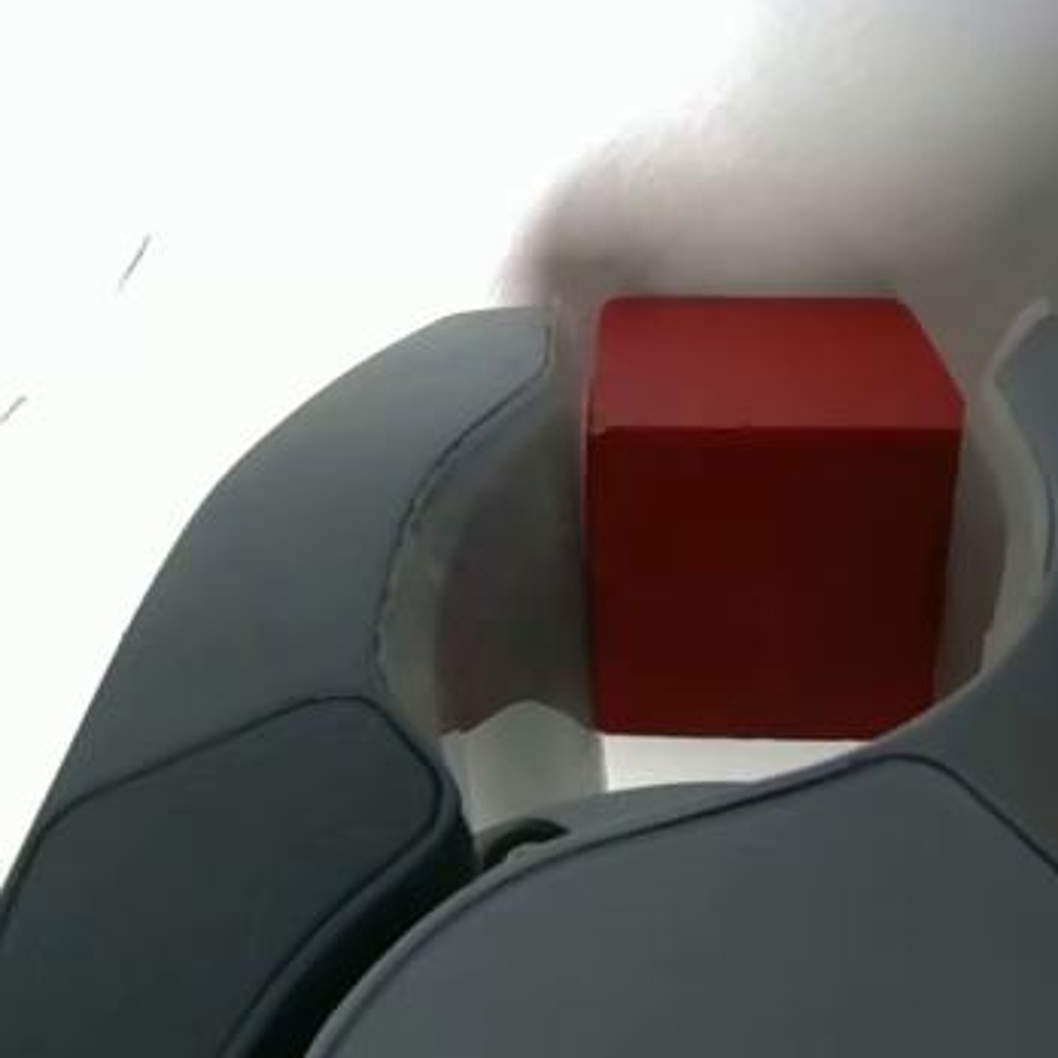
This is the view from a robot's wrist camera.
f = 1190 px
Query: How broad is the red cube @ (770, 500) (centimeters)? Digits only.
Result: 3.5
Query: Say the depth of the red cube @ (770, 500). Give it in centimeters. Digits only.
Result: 11.6
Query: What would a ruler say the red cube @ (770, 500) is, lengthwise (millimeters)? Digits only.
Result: 52
